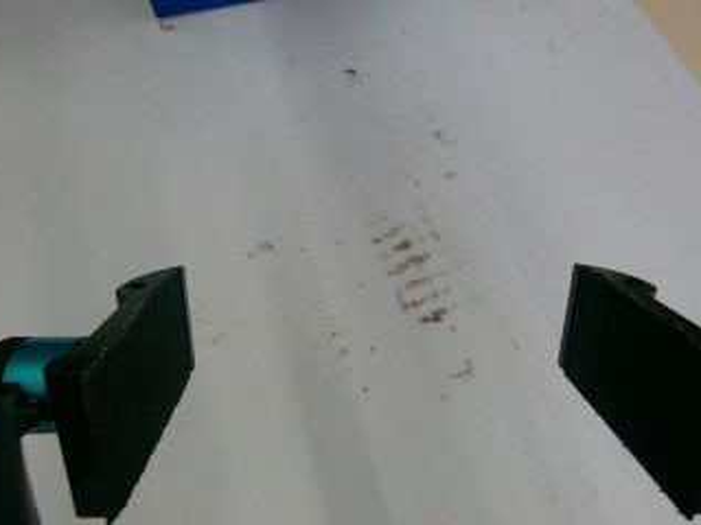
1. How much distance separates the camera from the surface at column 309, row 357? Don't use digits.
twenty-five centimetres
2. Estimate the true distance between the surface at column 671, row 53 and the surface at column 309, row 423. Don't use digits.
thirty-eight centimetres
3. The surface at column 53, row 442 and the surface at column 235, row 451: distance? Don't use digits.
nine centimetres
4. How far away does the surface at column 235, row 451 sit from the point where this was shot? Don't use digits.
twenty-three centimetres
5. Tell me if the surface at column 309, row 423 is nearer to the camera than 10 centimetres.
nope
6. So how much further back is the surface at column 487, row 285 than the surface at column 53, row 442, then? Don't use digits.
six centimetres
